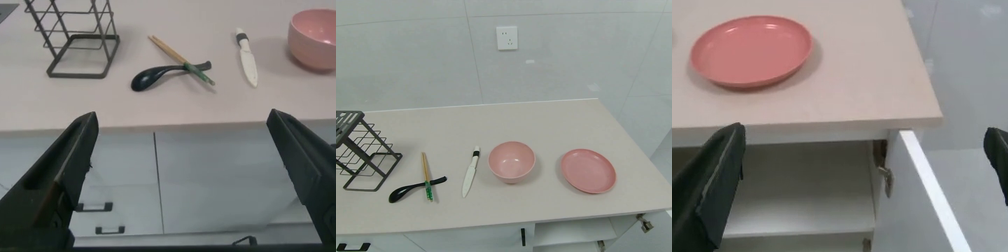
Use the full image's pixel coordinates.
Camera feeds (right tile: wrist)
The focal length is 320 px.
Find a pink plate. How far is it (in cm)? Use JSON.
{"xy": [752, 51], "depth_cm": 45.3}
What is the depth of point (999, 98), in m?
1.236
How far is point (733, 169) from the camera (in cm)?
11.1
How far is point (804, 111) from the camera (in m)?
0.400
